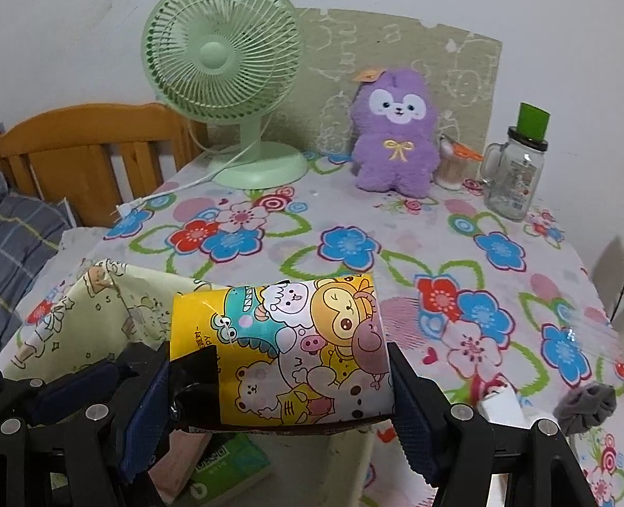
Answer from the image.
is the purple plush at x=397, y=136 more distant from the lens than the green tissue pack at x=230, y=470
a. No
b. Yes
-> b
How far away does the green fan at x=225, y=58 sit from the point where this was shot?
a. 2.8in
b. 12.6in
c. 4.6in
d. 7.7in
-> b
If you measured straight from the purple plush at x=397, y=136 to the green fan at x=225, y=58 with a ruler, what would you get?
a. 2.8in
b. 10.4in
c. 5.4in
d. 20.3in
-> b
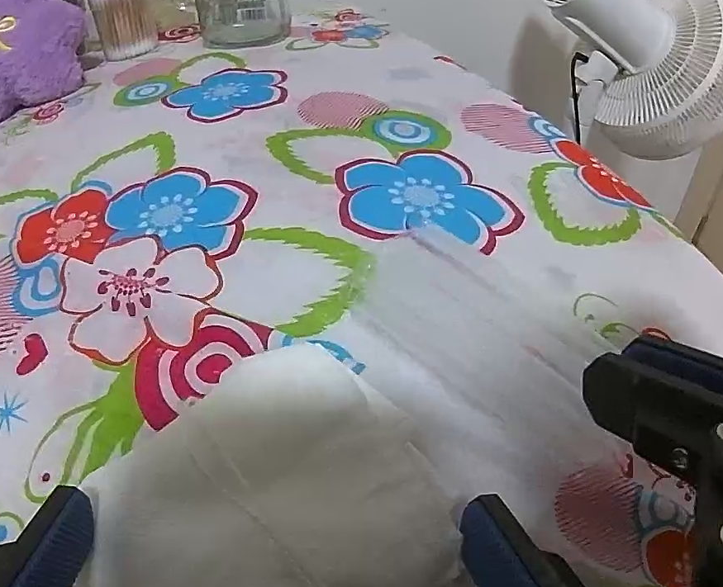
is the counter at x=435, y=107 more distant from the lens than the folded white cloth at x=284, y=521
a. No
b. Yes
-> b
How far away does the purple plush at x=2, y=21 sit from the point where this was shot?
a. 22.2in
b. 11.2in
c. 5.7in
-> b
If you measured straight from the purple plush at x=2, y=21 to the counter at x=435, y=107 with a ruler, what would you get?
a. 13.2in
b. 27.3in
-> a
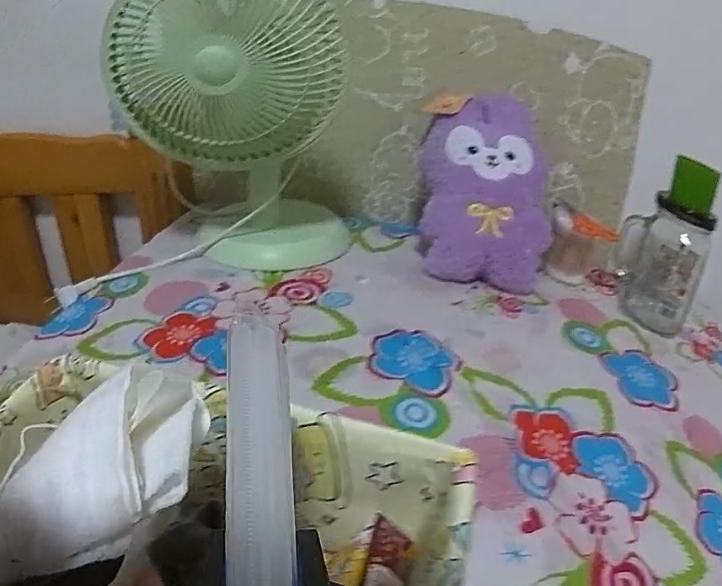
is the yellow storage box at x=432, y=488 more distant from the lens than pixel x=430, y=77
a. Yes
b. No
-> b
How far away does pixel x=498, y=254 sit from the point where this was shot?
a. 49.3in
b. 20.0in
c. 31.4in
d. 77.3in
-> b
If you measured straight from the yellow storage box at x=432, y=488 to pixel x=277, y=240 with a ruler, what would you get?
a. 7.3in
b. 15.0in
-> b
